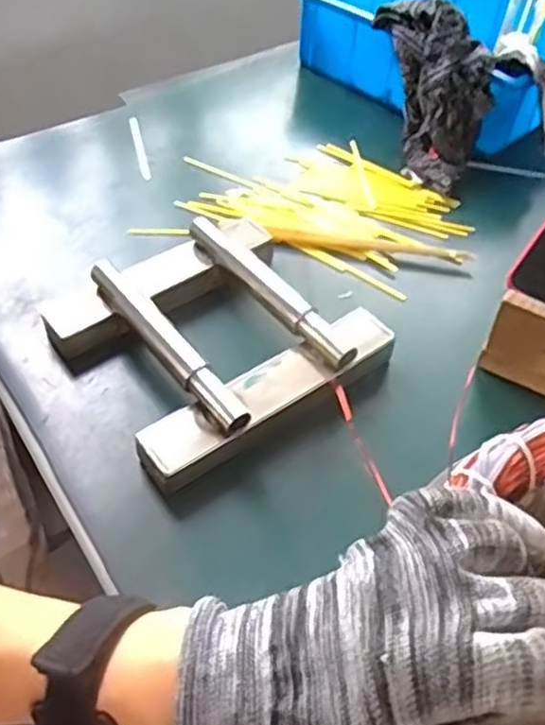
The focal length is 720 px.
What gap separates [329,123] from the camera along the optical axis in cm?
83.9

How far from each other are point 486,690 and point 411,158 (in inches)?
22.55

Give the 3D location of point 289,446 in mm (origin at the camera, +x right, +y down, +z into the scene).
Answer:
(10, 56, 492)

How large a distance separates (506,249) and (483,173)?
0.341 ft

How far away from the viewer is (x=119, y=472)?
46.8 cm

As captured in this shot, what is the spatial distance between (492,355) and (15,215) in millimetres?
415

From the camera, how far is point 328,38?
0.80 meters

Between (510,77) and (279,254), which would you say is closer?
(279,254)

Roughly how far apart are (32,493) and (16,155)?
358 millimetres

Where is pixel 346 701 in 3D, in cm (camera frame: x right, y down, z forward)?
(2.1, 9.9, 21.8)

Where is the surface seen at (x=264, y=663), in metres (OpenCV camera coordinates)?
(-0.003, 0.097, 0.237)

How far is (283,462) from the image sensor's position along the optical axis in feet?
1.59

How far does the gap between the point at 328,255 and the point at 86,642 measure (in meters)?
0.42

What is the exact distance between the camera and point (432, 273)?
61.8 centimetres

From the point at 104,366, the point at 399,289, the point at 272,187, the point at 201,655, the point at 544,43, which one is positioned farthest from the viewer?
the point at 544,43

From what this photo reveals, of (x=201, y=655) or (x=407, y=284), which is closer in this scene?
(x=201, y=655)

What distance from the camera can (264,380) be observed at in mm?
495

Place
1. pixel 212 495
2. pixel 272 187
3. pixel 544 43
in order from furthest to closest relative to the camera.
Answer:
pixel 544 43 > pixel 272 187 > pixel 212 495

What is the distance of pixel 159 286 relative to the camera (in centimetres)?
54.7

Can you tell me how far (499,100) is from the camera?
0.69 meters

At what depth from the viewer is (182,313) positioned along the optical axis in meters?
0.57

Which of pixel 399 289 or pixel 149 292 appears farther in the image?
pixel 399 289

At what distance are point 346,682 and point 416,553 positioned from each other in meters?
0.05
